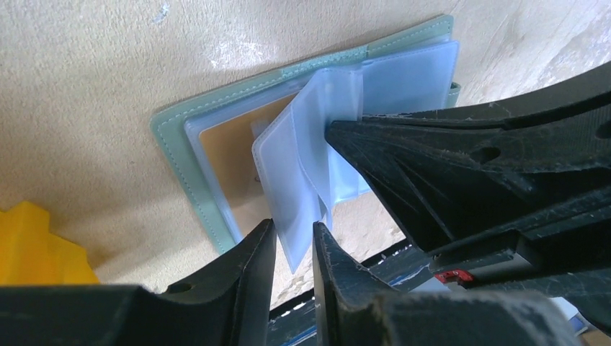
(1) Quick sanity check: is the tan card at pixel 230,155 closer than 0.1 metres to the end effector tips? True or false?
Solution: True.
